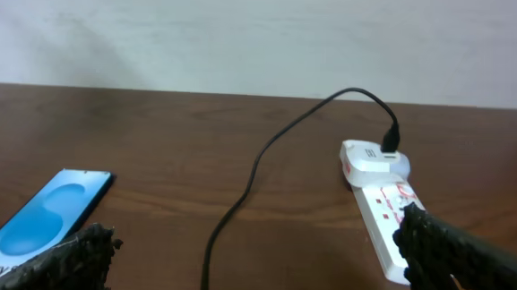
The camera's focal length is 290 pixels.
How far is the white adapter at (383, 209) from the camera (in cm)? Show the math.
Real size ≈ 6.5 cm
Edges: (362, 218), (416, 196)
Apparent size = √((416 - 362)² + (218 - 196)²) = 58 px
Distance = focal length × real size / apparent size = 290 × 6.5 / 58 = 32.5 cm
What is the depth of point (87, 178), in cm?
36.4
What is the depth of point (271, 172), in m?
0.40
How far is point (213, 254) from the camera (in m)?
0.28
